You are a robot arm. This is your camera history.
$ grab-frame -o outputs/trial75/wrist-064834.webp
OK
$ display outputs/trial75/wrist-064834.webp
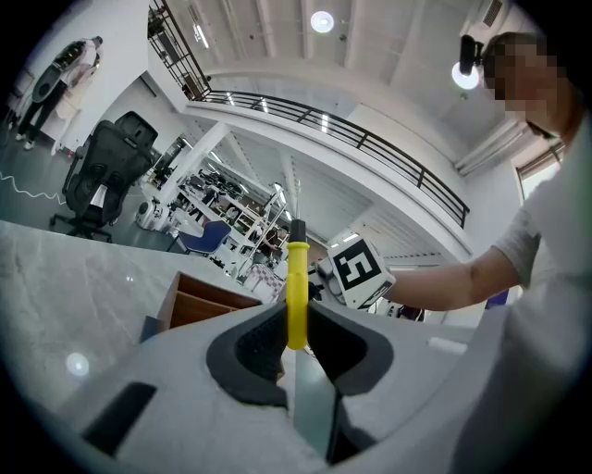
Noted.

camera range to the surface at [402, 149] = 2.31 m
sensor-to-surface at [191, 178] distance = 2.38 m
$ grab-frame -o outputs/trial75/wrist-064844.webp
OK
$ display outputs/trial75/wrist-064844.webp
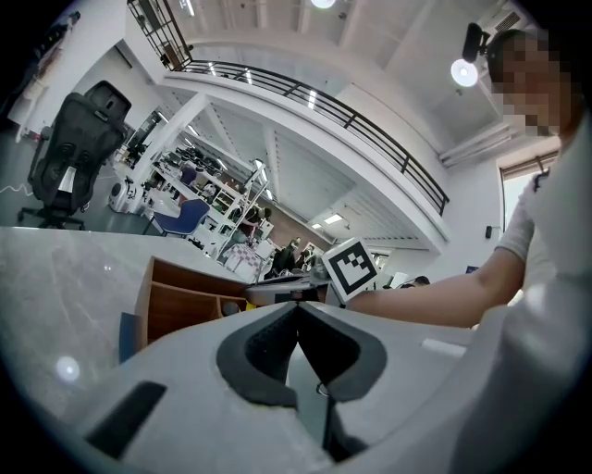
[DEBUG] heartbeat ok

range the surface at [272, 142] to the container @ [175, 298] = 3.26 m
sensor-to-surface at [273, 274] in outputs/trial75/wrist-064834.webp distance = 2.43 m
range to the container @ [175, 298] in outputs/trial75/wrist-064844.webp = 0.13 m
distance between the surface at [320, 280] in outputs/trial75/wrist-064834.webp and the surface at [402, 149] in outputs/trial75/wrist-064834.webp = 3.60 m
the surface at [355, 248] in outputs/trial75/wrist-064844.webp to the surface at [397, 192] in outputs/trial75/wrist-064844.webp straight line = 2.33 m
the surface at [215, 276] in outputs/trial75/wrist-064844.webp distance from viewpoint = 0.23 m
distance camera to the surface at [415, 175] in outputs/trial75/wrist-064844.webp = 2.16 m
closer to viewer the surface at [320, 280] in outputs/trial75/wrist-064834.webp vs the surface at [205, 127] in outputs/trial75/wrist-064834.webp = the surface at [320, 280] in outputs/trial75/wrist-064834.webp
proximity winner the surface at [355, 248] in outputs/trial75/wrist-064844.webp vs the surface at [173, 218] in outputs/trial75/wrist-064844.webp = the surface at [355, 248] in outputs/trial75/wrist-064844.webp
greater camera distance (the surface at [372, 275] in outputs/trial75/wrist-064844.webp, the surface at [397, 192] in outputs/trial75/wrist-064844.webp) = the surface at [397, 192] in outputs/trial75/wrist-064844.webp
